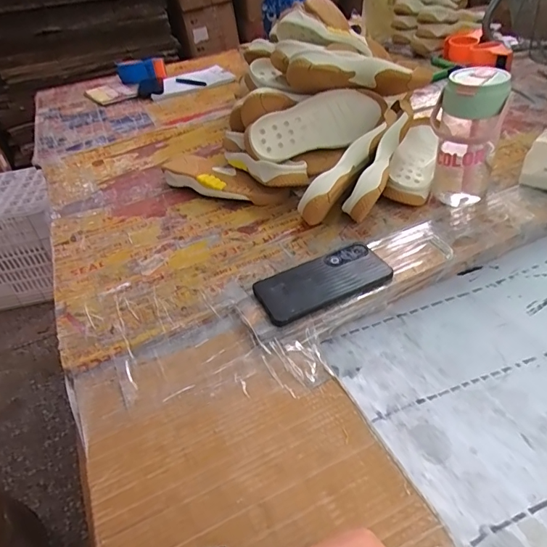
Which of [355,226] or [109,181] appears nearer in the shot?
[355,226]

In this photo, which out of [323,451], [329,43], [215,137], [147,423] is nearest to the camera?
[323,451]

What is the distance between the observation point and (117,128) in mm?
1122

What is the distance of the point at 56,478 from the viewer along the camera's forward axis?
3.870 feet

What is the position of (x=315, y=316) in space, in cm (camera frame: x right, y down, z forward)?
(5.0, 5.2, 51.9)

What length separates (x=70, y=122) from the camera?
123.6cm

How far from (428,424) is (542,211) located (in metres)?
0.375

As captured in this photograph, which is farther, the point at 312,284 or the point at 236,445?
the point at 312,284

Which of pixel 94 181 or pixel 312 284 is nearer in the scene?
pixel 312 284

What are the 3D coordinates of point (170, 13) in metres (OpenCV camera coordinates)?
(-0.586, -1.486, 2.472)

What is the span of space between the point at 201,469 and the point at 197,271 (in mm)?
286

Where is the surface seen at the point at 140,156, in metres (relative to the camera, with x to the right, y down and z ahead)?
(-0.297, -0.262, 0.967)

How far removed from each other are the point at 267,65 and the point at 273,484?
70.6cm

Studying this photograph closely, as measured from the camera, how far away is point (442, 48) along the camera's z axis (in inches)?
49.26

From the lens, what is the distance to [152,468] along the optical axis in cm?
41.0

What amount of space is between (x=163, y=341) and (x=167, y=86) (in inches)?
43.06

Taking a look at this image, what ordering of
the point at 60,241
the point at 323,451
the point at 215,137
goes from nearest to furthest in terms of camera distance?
the point at 323,451, the point at 60,241, the point at 215,137

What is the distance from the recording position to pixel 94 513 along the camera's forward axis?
0.386m

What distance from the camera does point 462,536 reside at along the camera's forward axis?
363 millimetres

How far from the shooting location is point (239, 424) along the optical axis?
433 millimetres

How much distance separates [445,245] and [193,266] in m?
0.353

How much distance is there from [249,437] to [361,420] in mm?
110

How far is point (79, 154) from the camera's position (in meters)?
1.040
